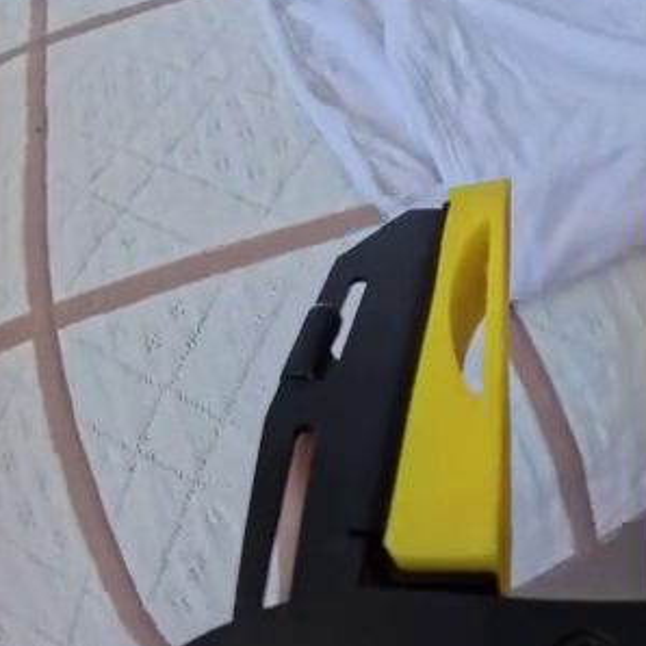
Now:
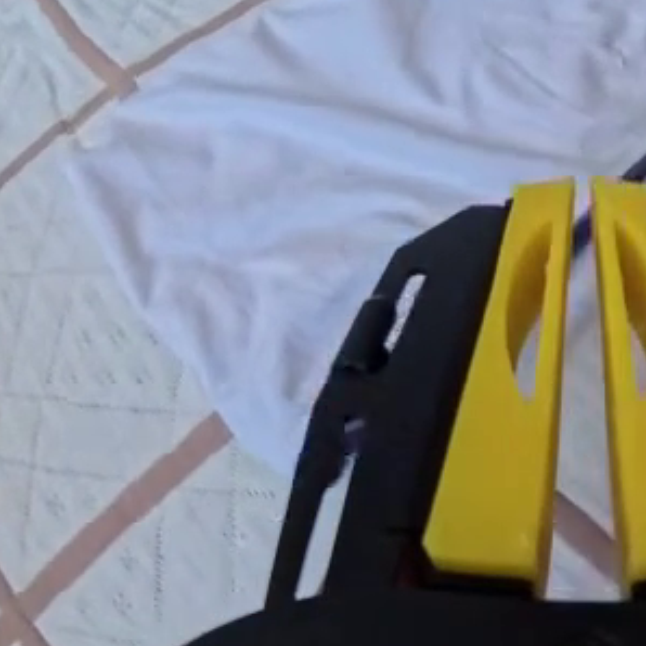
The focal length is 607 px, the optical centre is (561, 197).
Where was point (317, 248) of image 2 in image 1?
[437, 138]
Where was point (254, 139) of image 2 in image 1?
[414, 44]
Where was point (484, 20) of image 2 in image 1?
[625, 27]
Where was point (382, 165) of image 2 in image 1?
[509, 100]
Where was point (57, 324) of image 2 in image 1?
[197, 114]
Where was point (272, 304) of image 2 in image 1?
[385, 163]
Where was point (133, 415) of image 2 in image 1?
[235, 201]
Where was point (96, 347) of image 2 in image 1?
[224, 142]
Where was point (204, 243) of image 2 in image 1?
[347, 101]
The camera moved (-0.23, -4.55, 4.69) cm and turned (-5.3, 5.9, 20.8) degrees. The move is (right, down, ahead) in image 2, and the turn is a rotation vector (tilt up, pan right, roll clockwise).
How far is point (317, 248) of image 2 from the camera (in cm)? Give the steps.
In image 1: (437, 138)
Lens distortion: too large to triangulate
Depth: about 22.7 cm
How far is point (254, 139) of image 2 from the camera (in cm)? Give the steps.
In image 1: (414, 44)
Lens distortion: too large to triangulate
Depth: about 25.2 cm
